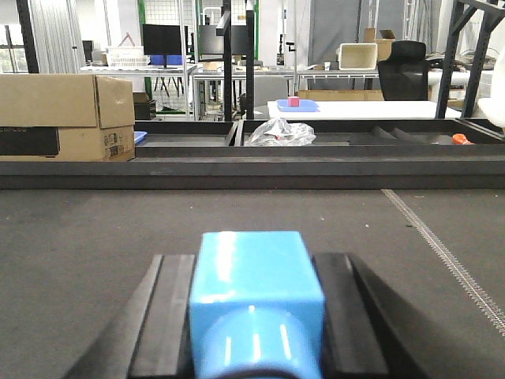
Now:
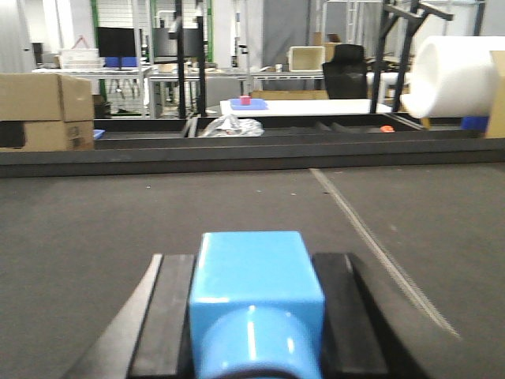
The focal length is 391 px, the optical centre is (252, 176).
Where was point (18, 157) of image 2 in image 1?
[51, 167]
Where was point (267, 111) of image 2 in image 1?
[318, 114]
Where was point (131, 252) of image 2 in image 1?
hidden
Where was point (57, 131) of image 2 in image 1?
[92, 139]
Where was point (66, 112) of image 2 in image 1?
[103, 118]
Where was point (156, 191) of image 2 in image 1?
[200, 212]
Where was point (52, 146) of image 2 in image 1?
[88, 155]
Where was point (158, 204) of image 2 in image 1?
[203, 231]
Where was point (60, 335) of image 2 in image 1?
out of view
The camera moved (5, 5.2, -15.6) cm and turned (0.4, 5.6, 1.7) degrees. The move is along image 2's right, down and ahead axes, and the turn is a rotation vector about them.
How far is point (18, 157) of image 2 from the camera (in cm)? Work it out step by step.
In image 1: (51, 167)
Lens distortion: small
Without the rotation = (51, 167) rotated by (-0.4, -5.6, -1.7) degrees = (0, 176)
Disparity in y = 176 − 157 = 19 px
Pixels from centre = 176 − 176 = 0 px
Depth = (focal length × move down − pixels from centre × move ahead) / disparity = (391 × 5.2 − 0 × (-15.6)) / 19 = (2033.2 − 0) / 19 = 2033.2 / 19 = 107.0 cm
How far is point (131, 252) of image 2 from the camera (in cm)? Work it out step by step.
In image 1: hidden, so can't triangulate
Depth by eye ≈ 73.4 cm
